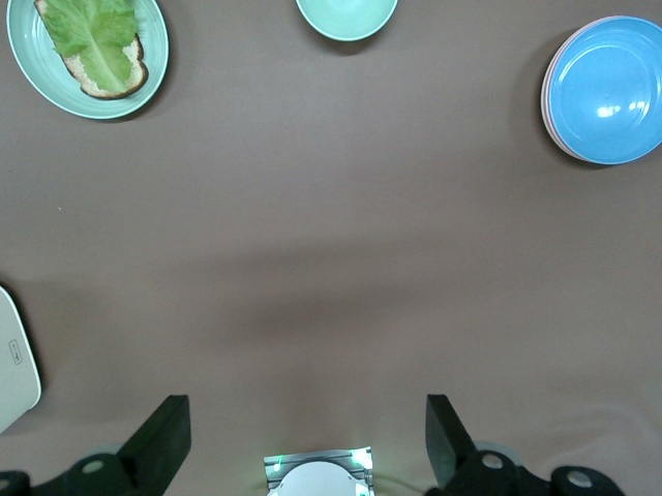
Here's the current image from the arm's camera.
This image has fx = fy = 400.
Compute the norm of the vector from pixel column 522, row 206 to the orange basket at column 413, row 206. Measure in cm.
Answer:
No orange basket visible.
How much distance separates the camera from pixel column 457, row 257, in cm?
Answer:
Roughly 64.5 cm.
